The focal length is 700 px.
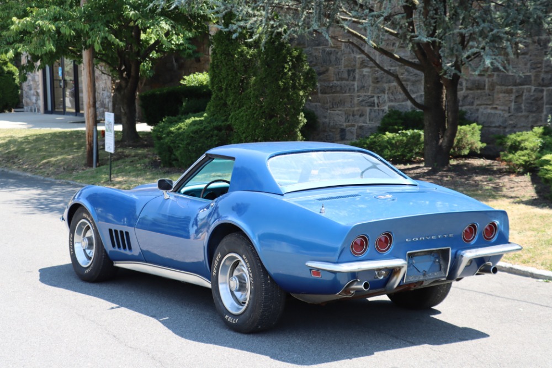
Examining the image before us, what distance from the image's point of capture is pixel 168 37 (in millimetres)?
16453

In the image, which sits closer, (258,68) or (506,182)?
(506,182)

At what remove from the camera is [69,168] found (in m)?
17.6

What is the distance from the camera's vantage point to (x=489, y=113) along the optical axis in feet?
50.9

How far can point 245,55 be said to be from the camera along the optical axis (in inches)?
641

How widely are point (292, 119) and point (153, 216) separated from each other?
409 inches

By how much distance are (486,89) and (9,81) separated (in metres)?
26.7

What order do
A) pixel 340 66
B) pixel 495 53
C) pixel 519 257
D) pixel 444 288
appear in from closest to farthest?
pixel 444 288 < pixel 519 257 < pixel 495 53 < pixel 340 66

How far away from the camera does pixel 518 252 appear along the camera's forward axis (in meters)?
8.09

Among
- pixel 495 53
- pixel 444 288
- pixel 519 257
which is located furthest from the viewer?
pixel 495 53

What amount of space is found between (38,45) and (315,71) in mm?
6830

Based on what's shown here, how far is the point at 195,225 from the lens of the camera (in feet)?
18.7

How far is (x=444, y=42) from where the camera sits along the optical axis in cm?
1150

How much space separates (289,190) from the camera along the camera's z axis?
5316mm

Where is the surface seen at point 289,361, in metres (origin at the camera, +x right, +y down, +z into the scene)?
(0.09, 1.18, 4.68)

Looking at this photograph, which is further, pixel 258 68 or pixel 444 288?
pixel 258 68

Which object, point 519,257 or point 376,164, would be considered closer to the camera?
point 376,164

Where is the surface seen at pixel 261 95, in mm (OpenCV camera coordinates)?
(-338, -2032, 16156)

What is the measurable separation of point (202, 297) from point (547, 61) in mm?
10949

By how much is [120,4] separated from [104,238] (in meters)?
10.5

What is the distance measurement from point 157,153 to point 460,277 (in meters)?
13.7

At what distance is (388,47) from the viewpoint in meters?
17.0

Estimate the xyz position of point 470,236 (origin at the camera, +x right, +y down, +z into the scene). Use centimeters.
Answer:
(144, 39, 519)
